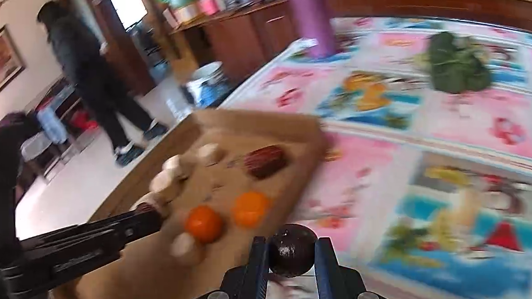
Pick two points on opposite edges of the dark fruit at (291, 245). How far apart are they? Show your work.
Real size ≈ 2.6 cm
Edge pixels: (288, 277), (294, 224)
Size in pixels = √((294 - 288)² + (277 - 224)²) = 53 px
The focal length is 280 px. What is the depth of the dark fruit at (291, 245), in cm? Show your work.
Distance from the camera = focal length · real size / size in pixels = 280 · 2.6 / 53 = 13.7 cm
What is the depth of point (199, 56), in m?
1.96
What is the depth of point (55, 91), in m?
2.87
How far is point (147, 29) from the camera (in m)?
3.48
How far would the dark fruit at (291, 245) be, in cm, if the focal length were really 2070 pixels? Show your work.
Distance from the camera = focal length · real size / size in pixels = 2070 · 2.6 / 53 = 101.5 cm
